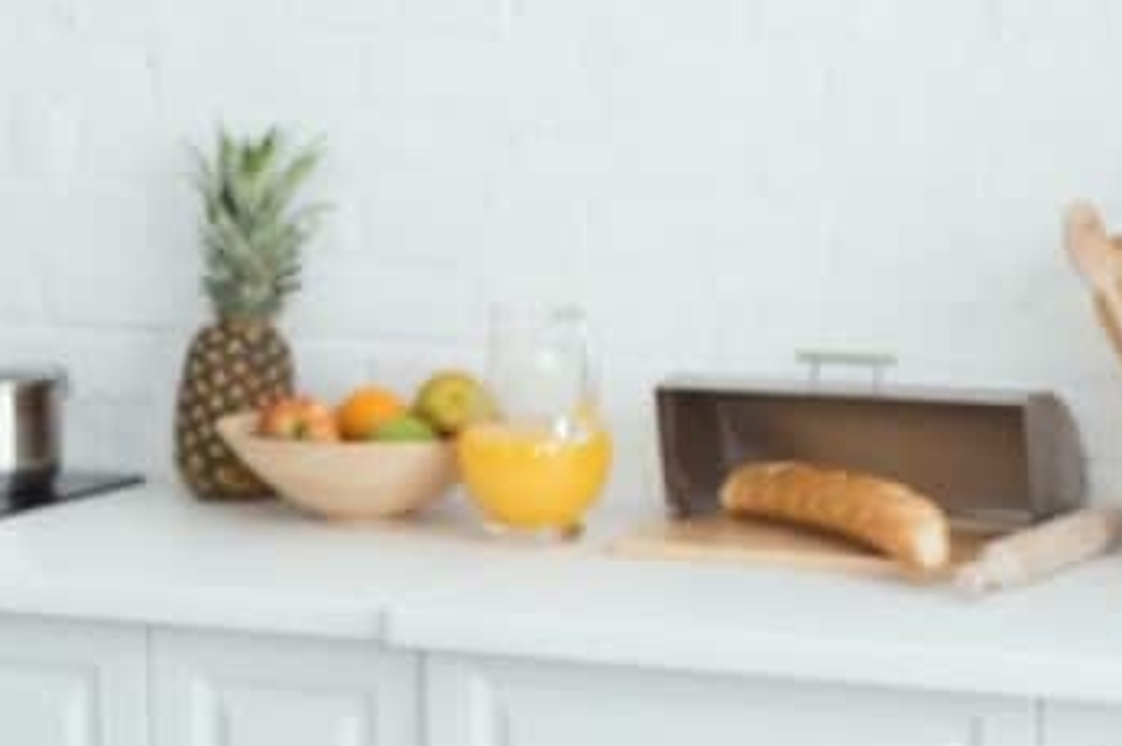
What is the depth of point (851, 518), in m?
4.691
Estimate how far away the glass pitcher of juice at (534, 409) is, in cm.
490.6
